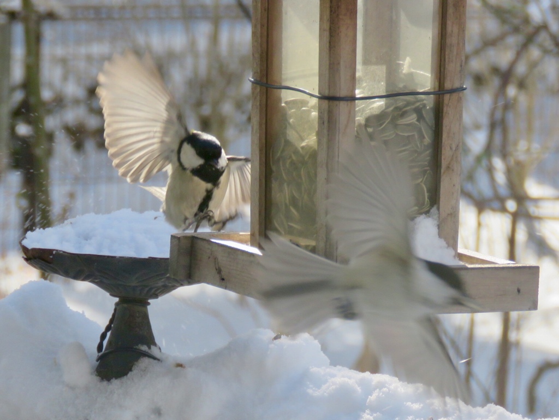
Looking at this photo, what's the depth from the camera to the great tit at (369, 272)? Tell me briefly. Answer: Looks like 64.1 cm.
